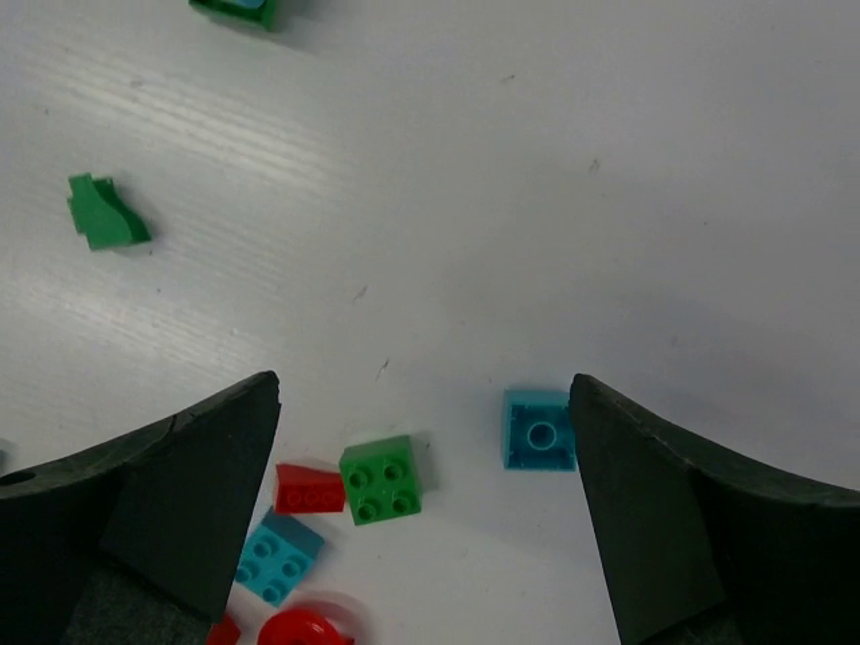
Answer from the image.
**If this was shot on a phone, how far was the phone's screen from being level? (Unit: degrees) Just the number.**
9

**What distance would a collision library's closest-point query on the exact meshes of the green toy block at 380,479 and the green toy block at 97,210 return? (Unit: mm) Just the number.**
128

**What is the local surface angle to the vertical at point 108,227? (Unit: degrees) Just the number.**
87

